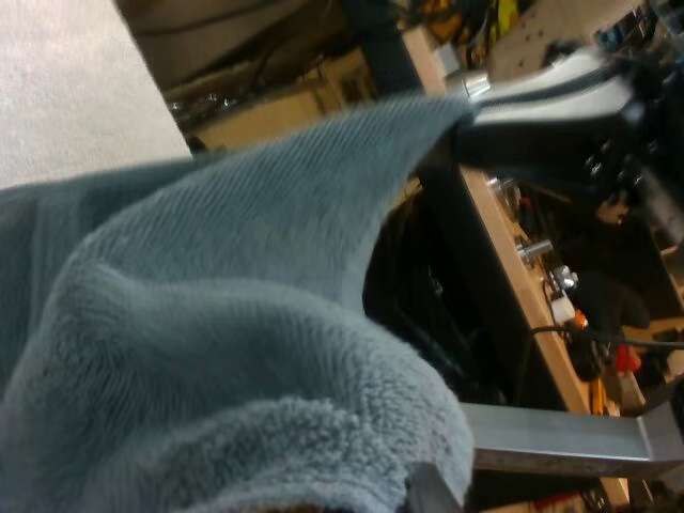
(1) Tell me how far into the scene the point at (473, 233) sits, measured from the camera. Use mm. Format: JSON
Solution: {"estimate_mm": 1046}
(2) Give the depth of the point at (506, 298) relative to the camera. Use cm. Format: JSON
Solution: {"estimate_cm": 106.8}
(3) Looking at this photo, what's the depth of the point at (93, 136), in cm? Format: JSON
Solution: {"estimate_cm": 48.9}
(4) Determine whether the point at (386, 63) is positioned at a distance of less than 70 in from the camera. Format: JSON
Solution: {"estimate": true}
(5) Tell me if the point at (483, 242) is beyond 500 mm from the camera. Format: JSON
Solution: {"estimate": true}
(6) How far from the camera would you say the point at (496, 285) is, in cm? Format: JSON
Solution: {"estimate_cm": 106.5}
